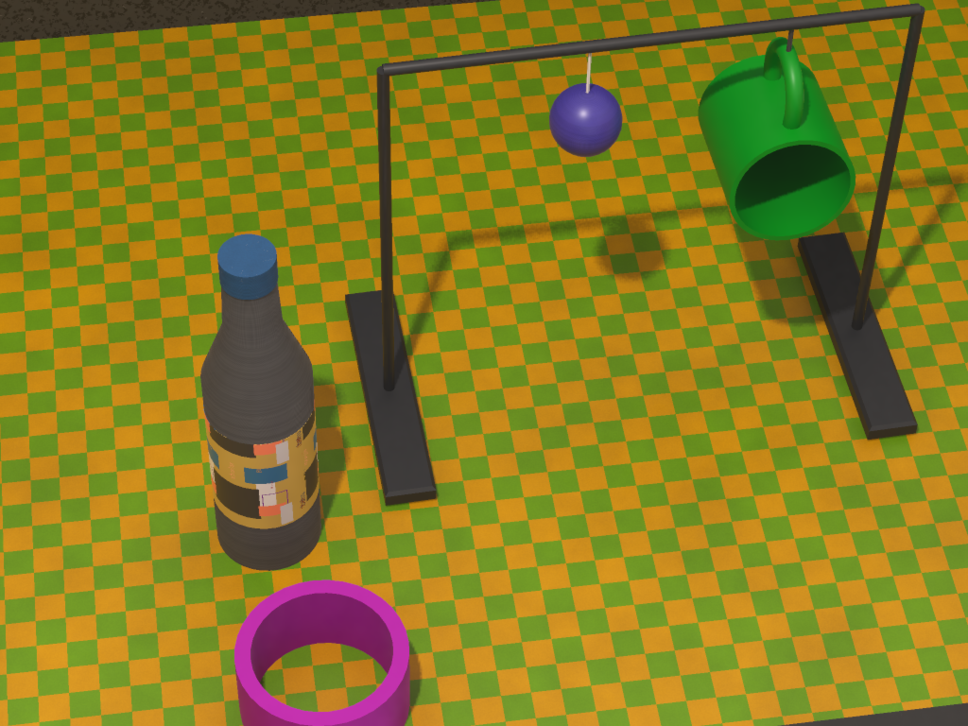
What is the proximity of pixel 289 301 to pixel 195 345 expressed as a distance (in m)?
0.067

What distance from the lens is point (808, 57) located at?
171.5cm

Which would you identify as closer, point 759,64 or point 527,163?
point 759,64

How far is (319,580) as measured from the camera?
136.6 cm

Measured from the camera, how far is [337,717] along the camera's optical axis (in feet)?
4.296

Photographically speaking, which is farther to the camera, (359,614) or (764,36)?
(764,36)

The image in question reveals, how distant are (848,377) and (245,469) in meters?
0.388

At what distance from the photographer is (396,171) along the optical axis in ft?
5.373

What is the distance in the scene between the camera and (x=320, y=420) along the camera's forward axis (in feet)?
4.925

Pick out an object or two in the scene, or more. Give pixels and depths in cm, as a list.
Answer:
- ball (585,120): 134.1 cm

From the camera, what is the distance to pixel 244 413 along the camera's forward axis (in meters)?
1.323

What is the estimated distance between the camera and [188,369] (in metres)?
1.525

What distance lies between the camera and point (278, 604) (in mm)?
1356

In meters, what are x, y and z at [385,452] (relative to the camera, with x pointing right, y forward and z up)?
(-0.058, 1.471, -0.052)

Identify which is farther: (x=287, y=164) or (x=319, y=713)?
(x=287, y=164)

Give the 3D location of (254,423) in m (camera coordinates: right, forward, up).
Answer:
(-0.121, 1.328, -0.032)

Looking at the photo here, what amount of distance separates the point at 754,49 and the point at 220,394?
1.843 ft

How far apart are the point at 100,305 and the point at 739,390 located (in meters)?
0.398
